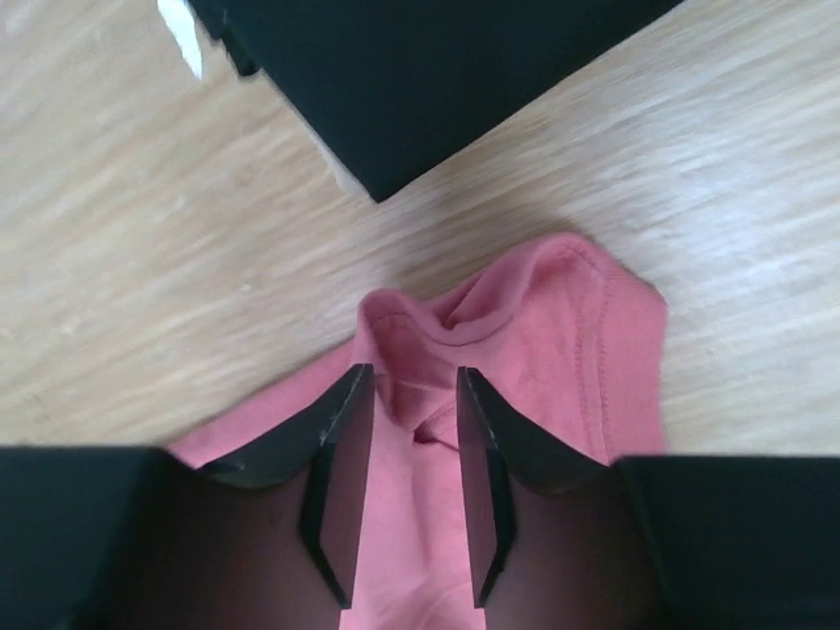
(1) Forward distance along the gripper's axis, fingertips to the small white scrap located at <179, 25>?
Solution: In the gripper's forward direction, the gap from the tips to the small white scrap located at <179, 25> measures 10.6 cm.
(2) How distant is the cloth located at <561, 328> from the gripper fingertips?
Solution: Right now, the cloth located at <561, 328> is 5.9 cm from the gripper tips.
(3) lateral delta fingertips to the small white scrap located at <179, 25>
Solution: Compared with the fingertips, the small white scrap located at <179, 25> sits off to the side by 8.1 cm to the left.
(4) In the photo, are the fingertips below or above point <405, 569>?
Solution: In the photo, the fingertips are above point <405, 569>.
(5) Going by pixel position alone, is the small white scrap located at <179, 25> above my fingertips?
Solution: Yes.
